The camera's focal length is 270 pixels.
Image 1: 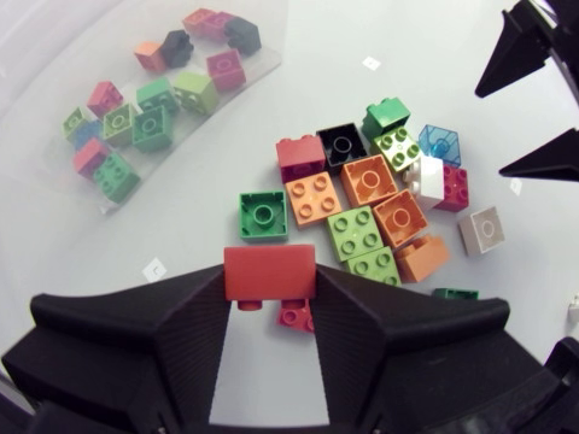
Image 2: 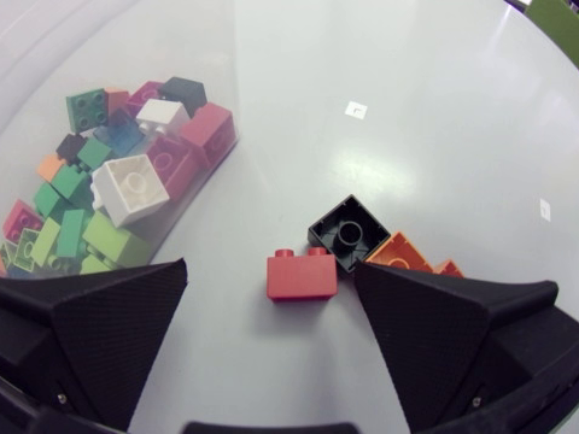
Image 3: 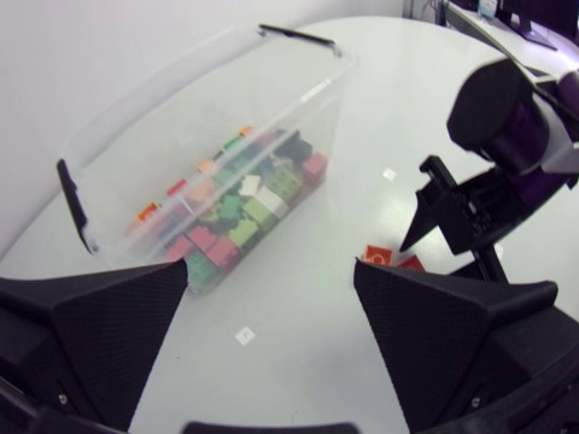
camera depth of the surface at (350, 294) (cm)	29.3
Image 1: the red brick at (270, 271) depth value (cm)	9.7
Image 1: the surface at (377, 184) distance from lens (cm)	18.4
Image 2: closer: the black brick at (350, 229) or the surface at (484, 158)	black brick at (350, 229)
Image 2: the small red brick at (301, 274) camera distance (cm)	12.3
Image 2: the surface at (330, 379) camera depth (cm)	13.0
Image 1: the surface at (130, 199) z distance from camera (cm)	21.1
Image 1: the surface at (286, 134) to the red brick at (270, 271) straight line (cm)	15.3
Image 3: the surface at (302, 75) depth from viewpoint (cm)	28.6
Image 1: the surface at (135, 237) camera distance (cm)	20.3
